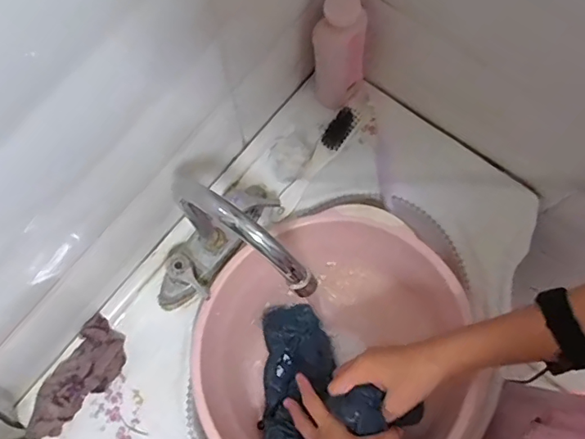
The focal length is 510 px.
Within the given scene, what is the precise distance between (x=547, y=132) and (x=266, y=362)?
447 millimetres

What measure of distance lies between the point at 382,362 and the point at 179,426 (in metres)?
0.260

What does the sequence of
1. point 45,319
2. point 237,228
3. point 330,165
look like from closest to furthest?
point 237,228 < point 45,319 < point 330,165

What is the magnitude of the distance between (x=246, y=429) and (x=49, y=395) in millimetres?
229

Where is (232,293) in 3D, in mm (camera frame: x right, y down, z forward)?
(-83, 102, 709)

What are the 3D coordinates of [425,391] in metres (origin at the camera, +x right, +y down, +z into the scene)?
(0.129, 0.167, 0.498)

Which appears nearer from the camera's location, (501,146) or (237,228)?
(237,228)

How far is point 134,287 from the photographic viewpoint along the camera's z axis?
639mm

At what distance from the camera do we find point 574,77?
0.499 meters

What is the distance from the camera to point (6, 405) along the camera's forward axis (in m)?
0.586

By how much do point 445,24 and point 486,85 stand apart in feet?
0.284

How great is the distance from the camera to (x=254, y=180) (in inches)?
27.22

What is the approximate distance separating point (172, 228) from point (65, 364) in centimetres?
20.3

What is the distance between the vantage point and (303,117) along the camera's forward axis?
71.2 centimetres

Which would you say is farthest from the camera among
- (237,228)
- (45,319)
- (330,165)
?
(330,165)

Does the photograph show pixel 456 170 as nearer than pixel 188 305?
No

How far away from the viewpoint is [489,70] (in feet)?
1.850

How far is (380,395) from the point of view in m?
0.513

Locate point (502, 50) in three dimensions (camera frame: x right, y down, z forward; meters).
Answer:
(0.218, -0.175, 0.532)

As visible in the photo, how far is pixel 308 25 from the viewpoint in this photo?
24.46 inches

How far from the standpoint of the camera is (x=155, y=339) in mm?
626

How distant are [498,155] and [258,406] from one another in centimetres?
45.2
